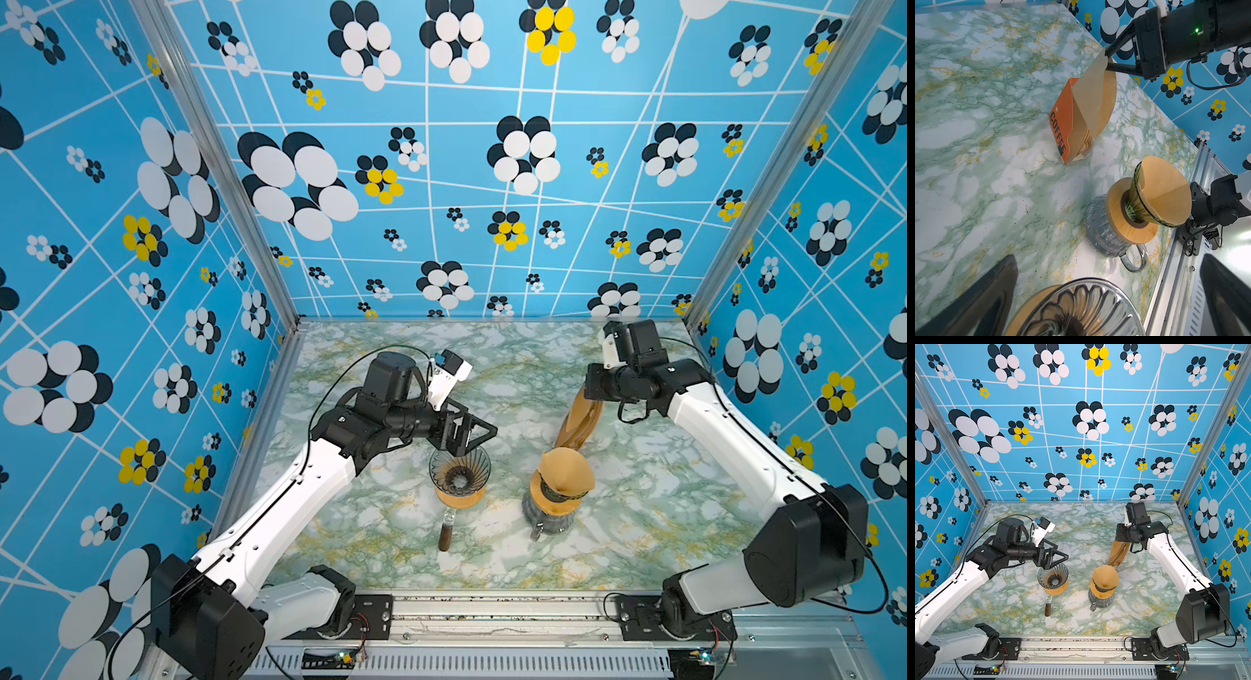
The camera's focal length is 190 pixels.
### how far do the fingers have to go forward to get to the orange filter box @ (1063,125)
Approx. 29.9 centimetres

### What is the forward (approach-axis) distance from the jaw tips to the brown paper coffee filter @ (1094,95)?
Approx. 24.3 centimetres

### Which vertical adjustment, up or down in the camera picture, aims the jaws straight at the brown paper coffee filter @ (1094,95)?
Up

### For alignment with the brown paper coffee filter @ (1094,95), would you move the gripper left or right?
Left

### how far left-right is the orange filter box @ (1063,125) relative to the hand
Left 8.4 centimetres

